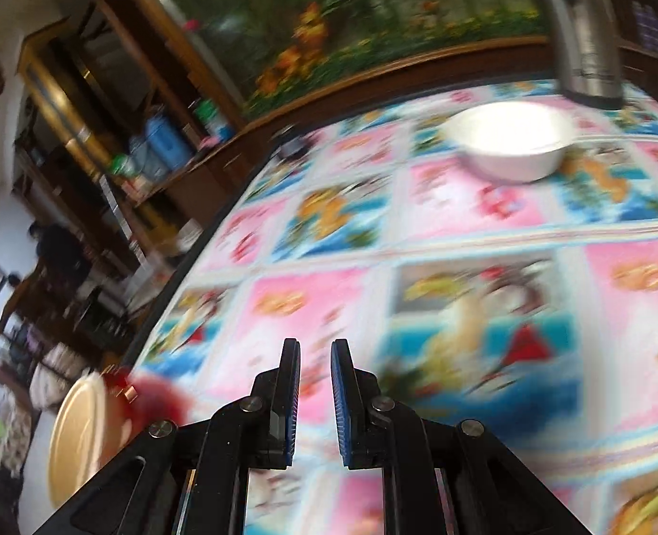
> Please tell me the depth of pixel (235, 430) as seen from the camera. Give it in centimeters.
6.2cm
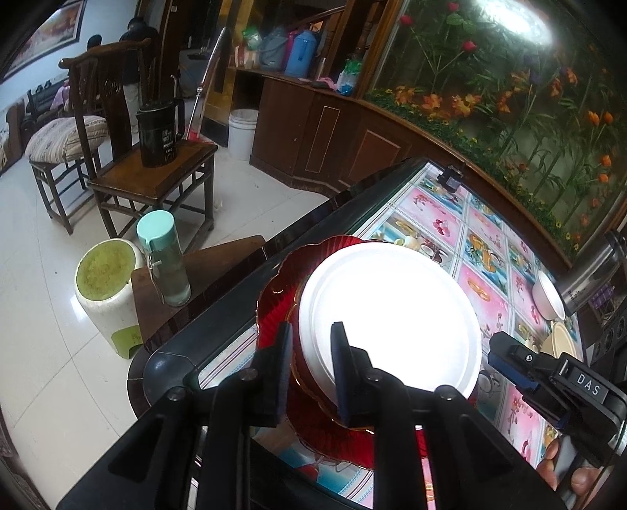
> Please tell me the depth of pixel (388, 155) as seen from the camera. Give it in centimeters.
124.9cm
